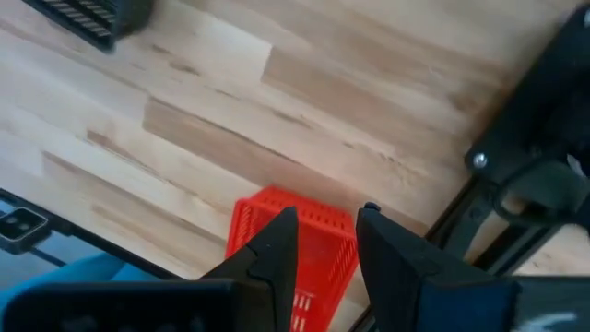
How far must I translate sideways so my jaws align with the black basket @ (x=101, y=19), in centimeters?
17.0 to the left
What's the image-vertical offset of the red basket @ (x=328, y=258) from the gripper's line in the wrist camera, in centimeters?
15.2 down
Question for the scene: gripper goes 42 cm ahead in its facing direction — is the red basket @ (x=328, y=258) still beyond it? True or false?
False
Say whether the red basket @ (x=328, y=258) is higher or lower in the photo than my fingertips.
Lower
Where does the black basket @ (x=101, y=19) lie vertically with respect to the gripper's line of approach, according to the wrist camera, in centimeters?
8.3 up
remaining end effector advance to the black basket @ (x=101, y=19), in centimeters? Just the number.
16.7
